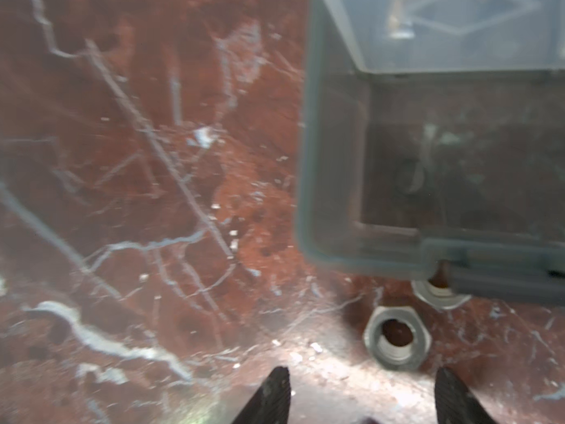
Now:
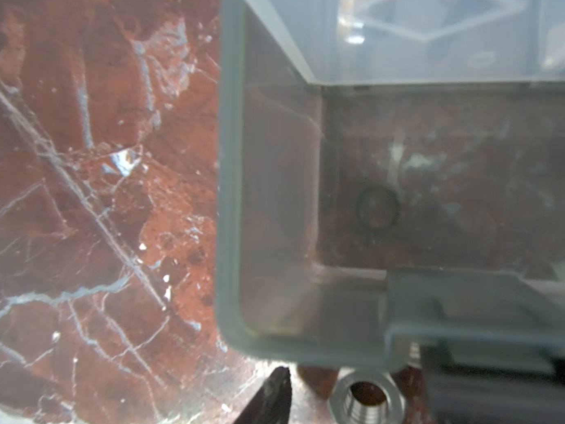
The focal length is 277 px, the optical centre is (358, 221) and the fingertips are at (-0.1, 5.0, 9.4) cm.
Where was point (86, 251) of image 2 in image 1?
[171, 209]
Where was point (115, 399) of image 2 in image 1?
[187, 330]
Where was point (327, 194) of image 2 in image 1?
[370, 164]
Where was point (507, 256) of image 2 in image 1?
[524, 221]
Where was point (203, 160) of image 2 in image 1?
[268, 136]
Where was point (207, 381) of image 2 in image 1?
[262, 319]
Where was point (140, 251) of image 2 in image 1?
[213, 210]
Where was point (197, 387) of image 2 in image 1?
[253, 324]
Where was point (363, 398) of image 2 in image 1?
[393, 341]
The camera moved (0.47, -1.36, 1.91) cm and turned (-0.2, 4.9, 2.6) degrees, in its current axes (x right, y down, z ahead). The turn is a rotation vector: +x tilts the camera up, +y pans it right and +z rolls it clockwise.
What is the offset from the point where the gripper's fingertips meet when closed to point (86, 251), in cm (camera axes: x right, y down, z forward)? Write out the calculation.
In image 1: (171, 209)
Lens distortion: small
With the camera's turn undone = (171, 209) rotated by (0.2, -4.9, -2.6) degrees = (134, 217)
Disparity in x = 134 - 86 = 48 px
Pixels from centre = 134 - 358 = -224 px
Depth = (focal length * move right - pixels from centre * move ahead) / disparity = (277 * 0.47 - (-224) * 1.91) / 48 = (130.19 - (-427.84)) / 48 = 558.03 / 48 = 11.6 cm
Right of the camera ~ -11.5 cm
Down from the camera ~ 1.1 cm
From the fingertips = (right, down, depth) - fingertips = (-11.5, 1.1, 11.6) - (-0.1, 5.0, 9.4) = (-11.4, -3.9, 2.2) cm
Is that point where the fingertips would close? no
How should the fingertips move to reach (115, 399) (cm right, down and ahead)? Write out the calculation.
In image 1: (187, 330)
Lens distortion: small
With the camera's turn undone = (187, 330) rotated by (0.2, -4.9, -2.6) degrees = (158, 344)
Disparity in y = 344 - 399 = -55 px
Pixels from centre = 344 - 221 = 123 px
Depth = (focal length * move down - pixels from centre * move ahead) / disparity = (277 * (-1.36) - 123 * 1.91) / (-55) = (-376.72 - 234.93) / (-55) = -611.65 / (-55) = 11.1 cm
Right of the camera ~ -9.8 cm
Down from the camera ~ 6.7 cm
From the fingertips = (right, down, depth) - fingertips = (-9.8, 6.7, 11.1) - (-0.1, 5.0, 9.4) = (-9.7, 1.7, 1.7) cm
Is that point where the fingertips would close? no
